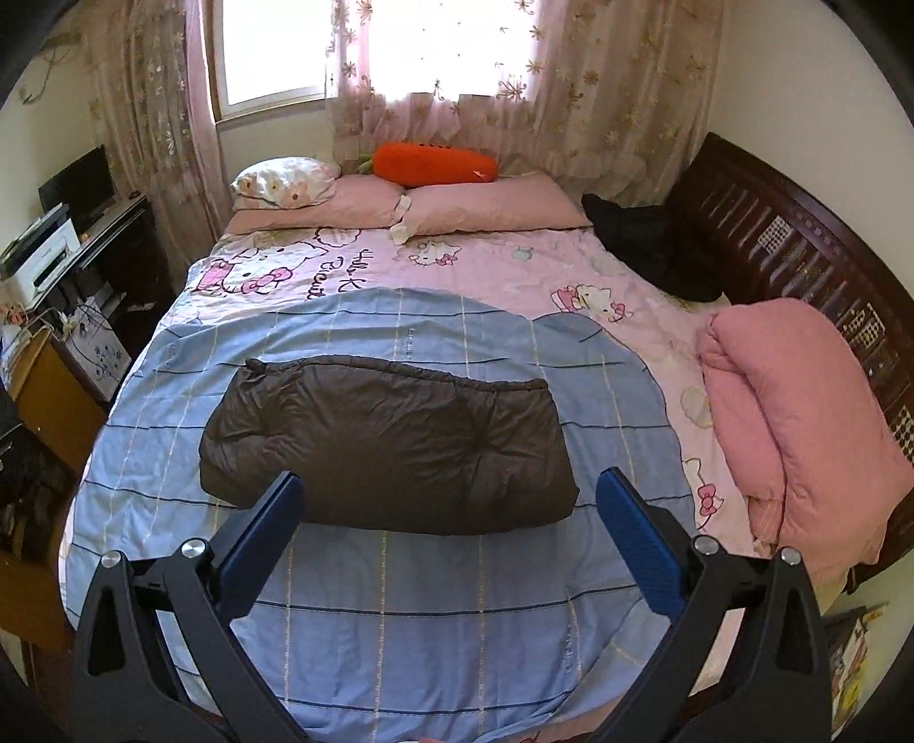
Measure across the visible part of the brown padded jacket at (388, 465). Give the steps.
Actual span ≈ 24.6 cm
Edge pixels: (382, 529), (400, 363)
Span in the image = √((400 - 382)² + (529 - 363)²) = 167 px
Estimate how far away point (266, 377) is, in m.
0.531
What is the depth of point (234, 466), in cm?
45.5
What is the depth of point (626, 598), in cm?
41.8
